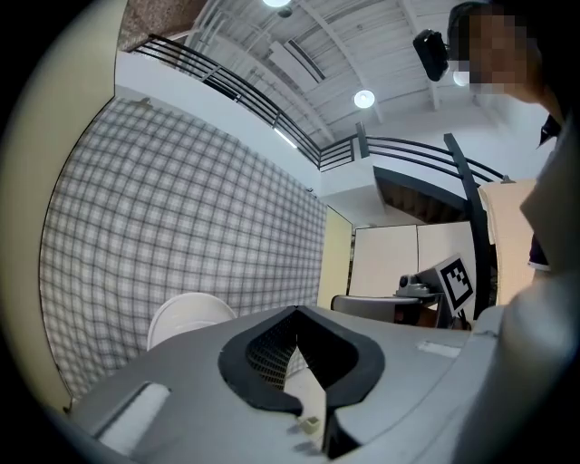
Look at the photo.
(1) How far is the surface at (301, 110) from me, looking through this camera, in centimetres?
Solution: 285.2 cm.
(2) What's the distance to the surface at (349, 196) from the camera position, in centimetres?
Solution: 231.4 cm.
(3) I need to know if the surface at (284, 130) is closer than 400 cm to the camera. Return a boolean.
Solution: True
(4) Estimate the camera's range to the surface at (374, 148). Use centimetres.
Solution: 206.8 cm.
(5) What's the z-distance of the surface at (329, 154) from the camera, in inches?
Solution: 107.5 in.
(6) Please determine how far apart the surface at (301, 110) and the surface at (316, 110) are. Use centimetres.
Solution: 40.0 cm.
